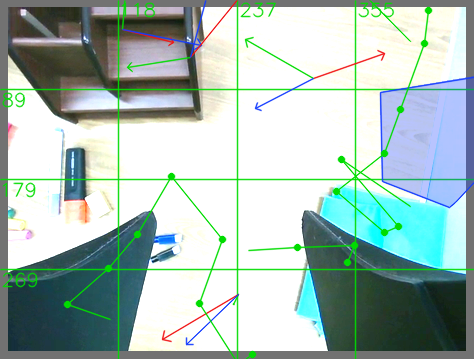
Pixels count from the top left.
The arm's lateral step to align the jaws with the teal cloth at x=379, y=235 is 202mm to the right.
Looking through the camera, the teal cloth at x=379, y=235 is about 386mm away.
